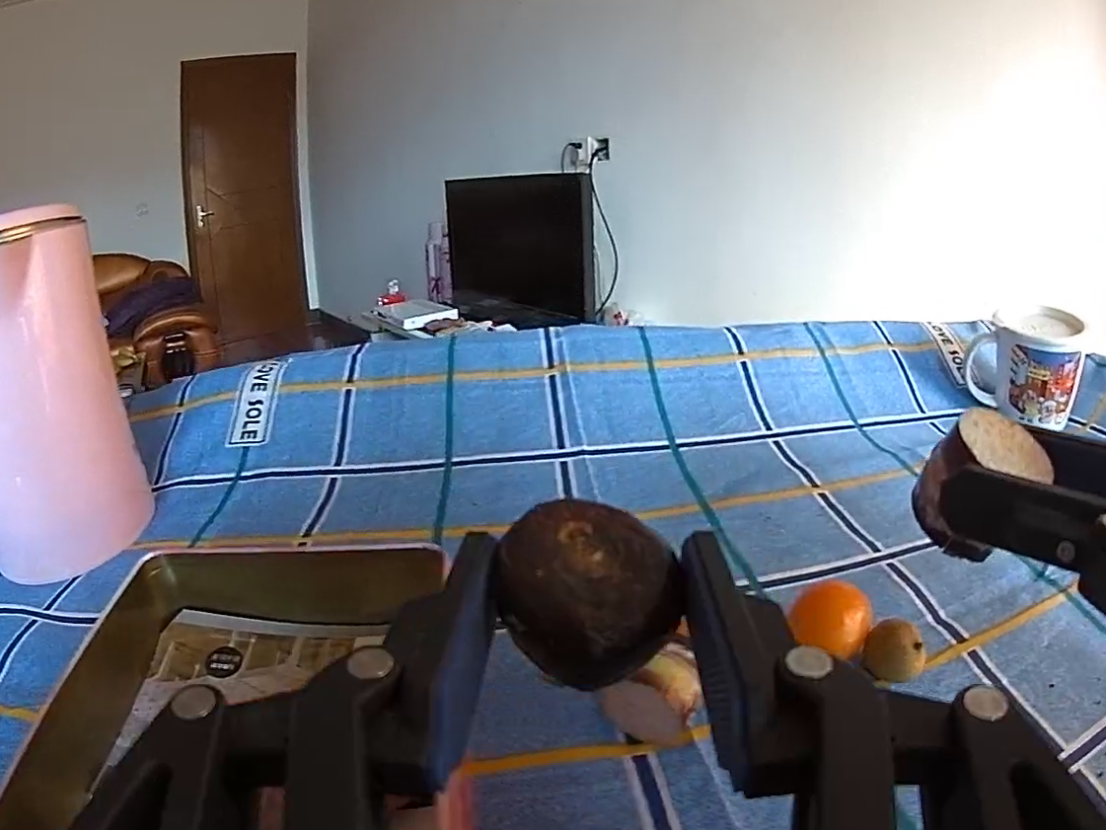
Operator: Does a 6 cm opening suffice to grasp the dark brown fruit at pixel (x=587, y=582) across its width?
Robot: yes
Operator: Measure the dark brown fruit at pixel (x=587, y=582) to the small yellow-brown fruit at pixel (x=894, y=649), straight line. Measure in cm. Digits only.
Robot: 17
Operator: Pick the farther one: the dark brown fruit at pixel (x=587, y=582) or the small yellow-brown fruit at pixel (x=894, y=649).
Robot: small yellow-brown fruit
